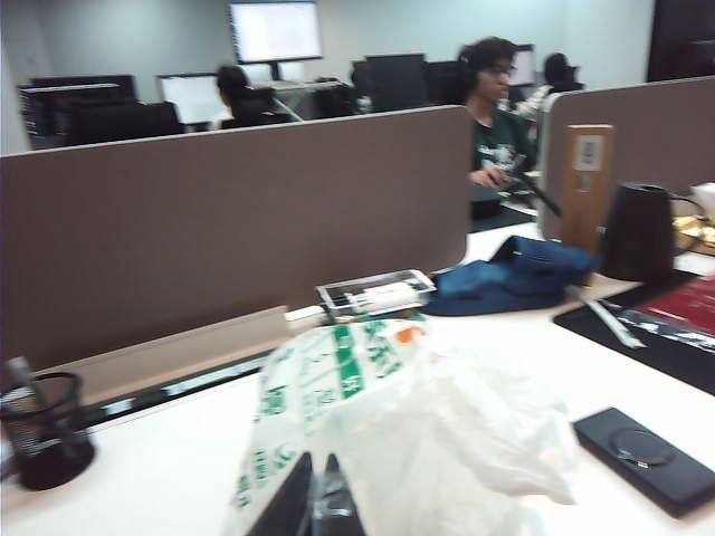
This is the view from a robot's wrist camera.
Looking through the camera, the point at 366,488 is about 386 millimetres away.
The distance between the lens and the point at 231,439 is 620 millimetres.
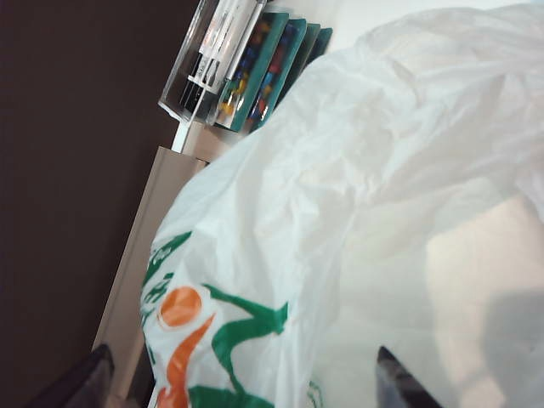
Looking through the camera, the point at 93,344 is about 565 millimetres away.
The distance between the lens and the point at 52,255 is 499 millimetres.
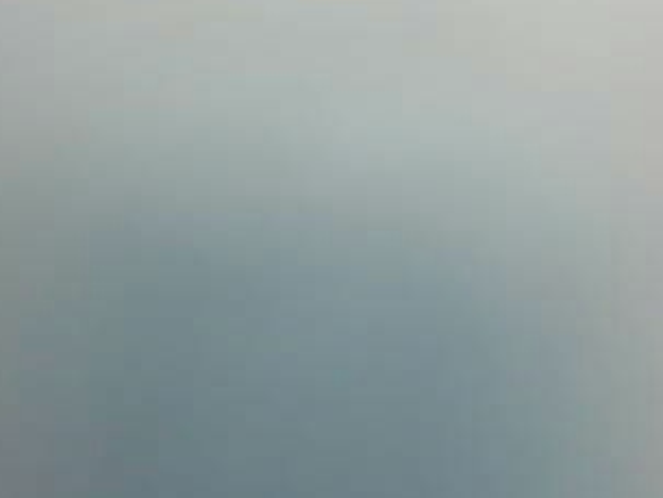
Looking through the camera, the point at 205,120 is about 65 millimetres away.
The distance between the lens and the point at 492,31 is 66 millimetres.
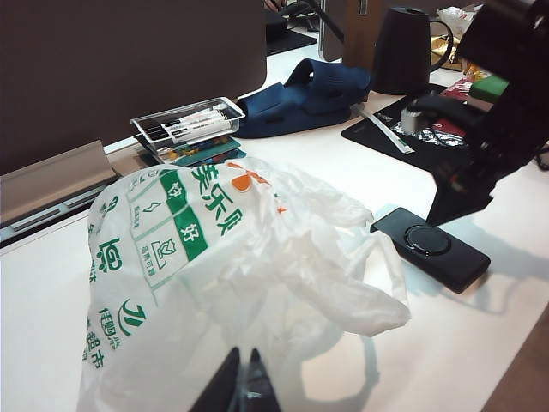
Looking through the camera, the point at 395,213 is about 558 millimetres away.
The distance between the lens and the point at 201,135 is 660 millimetres.
